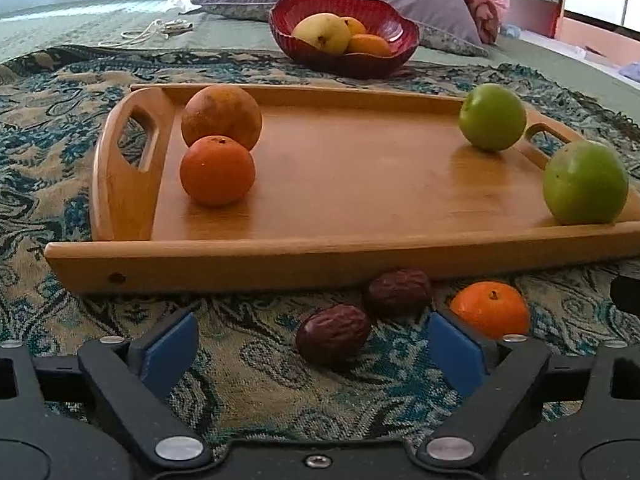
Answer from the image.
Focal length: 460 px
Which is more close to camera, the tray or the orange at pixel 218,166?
orange

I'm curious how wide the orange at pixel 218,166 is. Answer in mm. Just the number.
40

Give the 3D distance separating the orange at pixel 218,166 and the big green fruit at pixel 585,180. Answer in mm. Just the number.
212

